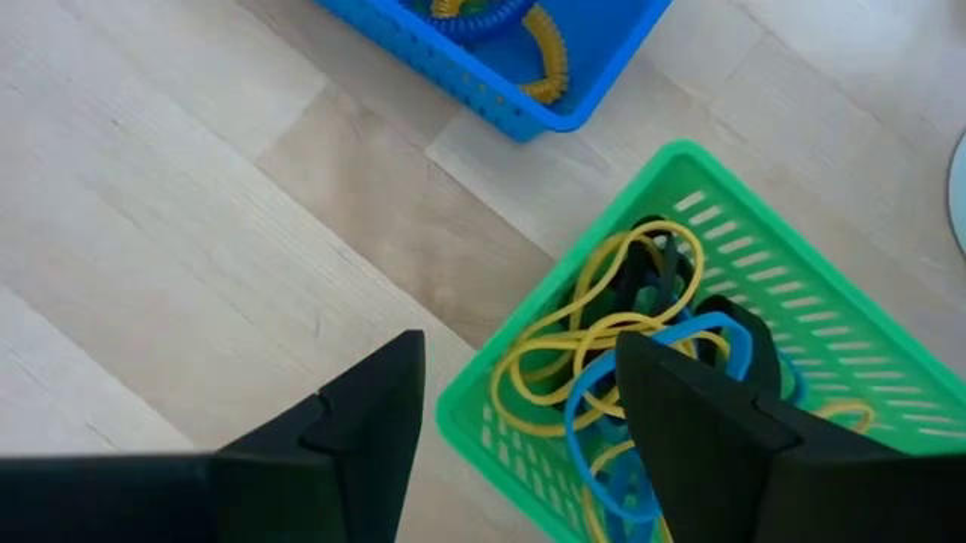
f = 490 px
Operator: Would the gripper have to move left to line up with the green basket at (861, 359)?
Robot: no
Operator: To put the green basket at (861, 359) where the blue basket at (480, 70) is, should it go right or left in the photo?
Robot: left
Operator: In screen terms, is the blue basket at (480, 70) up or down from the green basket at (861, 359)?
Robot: up
